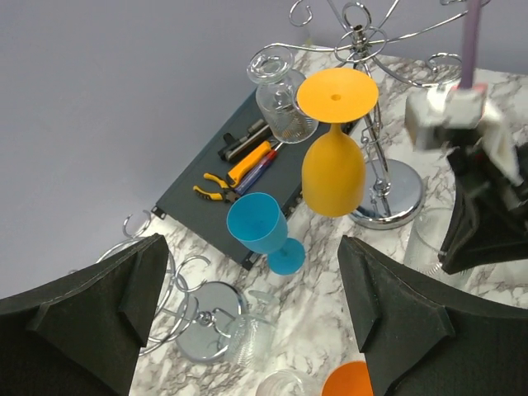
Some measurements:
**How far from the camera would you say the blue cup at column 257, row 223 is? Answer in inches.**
21.5 in

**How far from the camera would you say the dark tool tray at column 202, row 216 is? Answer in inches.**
26.9 in

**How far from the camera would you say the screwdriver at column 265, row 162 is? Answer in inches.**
26.7 in

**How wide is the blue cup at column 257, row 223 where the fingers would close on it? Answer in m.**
0.069 m

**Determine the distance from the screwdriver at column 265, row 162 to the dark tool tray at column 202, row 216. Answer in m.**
0.173 m

